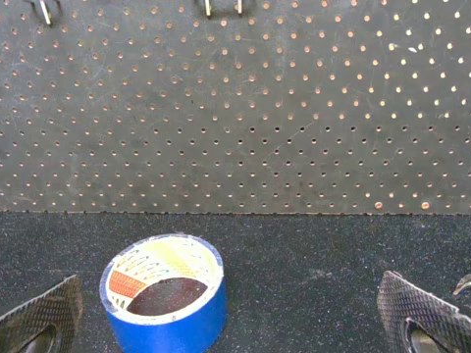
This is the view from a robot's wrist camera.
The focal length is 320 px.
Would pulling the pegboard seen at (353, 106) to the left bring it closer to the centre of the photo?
yes

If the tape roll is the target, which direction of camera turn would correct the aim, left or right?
left

